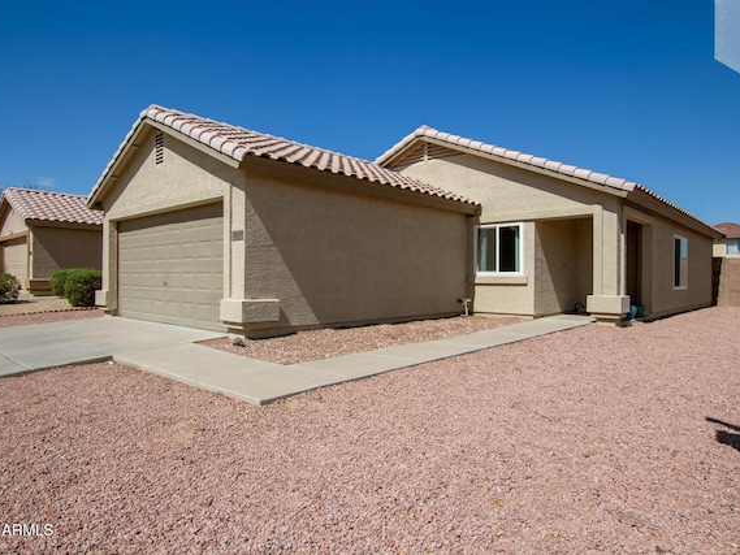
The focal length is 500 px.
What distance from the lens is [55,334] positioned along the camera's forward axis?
9958 mm

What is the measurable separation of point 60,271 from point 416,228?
46.9ft

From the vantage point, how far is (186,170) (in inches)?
423

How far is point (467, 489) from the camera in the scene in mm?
3448

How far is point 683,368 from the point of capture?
7433 mm

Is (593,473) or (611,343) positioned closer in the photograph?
(593,473)

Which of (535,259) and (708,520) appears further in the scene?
(535,259)

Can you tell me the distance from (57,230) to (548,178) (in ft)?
63.9

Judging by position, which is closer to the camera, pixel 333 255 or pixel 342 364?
pixel 342 364

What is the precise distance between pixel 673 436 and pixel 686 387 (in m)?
2.14

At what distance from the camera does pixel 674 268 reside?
16.1m

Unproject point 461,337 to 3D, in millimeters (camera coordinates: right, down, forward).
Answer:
(1827, 1198, 10037)

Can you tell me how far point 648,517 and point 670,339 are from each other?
8.43 meters

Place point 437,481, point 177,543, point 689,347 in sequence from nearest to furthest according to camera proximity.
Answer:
point 177,543
point 437,481
point 689,347

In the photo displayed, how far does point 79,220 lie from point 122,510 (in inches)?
848

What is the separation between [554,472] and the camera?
3.71 m

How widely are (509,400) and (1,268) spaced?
1132 inches

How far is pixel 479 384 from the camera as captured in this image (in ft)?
20.6

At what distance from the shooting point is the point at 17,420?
497cm

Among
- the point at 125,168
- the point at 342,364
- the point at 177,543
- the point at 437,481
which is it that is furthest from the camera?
the point at 125,168

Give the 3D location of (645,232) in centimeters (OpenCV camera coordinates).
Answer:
(775, -128, 1398)

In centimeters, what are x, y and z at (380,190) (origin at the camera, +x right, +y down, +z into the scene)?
(24, -199, 1145)

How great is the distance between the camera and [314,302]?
10.1 metres
